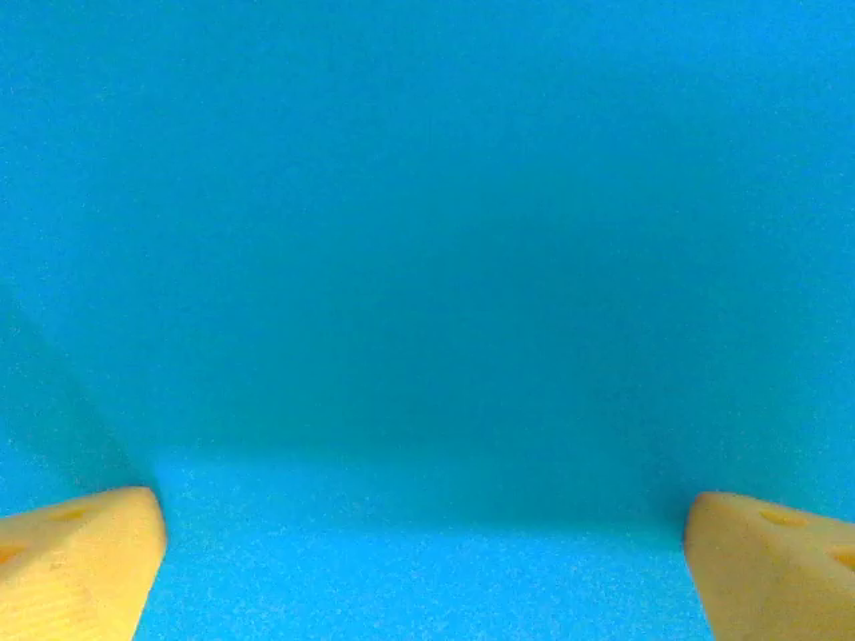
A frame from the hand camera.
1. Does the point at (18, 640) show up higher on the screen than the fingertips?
no
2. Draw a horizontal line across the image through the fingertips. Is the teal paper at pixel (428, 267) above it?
yes
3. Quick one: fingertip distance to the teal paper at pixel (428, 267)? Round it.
2 in
